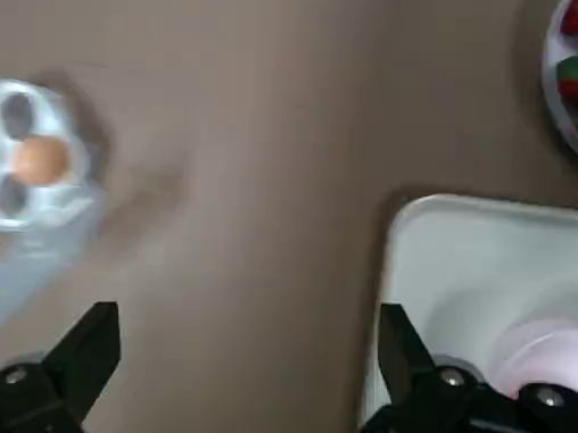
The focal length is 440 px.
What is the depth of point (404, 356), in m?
0.109
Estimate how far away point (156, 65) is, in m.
0.372
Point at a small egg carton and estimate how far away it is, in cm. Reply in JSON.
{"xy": [8, 111], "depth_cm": 37.3}
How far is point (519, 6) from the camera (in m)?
0.338
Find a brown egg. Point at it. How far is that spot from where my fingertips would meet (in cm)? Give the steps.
Where the fingertips would meet: pixel (251, 309), depth ≈ 15.6 cm
Brown egg: pixel (41, 160), depth ≈ 33.0 cm
Forward = object depth - fingertip depth = 33.0 - 15.6 = 17.4 cm
Right of the fingertips ≈ -16.7 cm
Down from the fingertips ≈ -5.5 cm
Distance = sqrt(forward^2 + right^2 + down^2) = sqrt(17.4^2 + (-16.7)^2 + (-5.5)^2) = 24.7 cm
